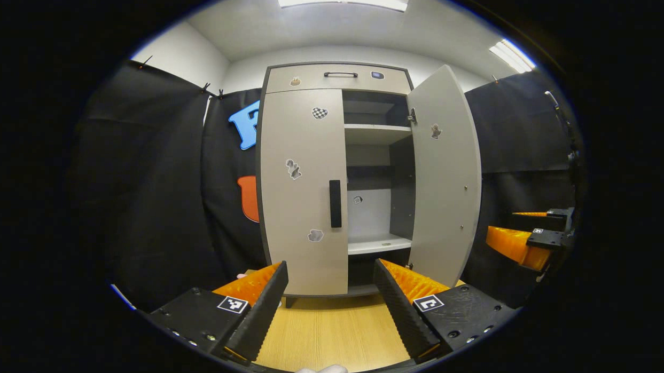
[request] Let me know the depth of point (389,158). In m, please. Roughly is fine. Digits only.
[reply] 0.76
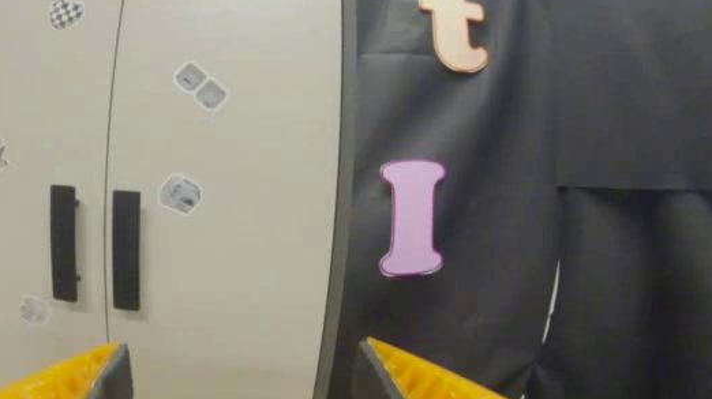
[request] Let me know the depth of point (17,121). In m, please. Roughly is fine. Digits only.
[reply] 0.39
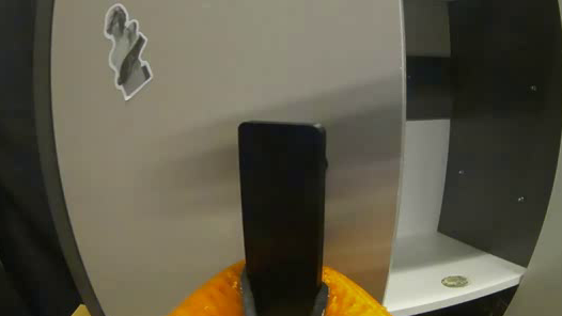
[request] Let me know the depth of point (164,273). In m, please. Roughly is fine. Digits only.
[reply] 0.24
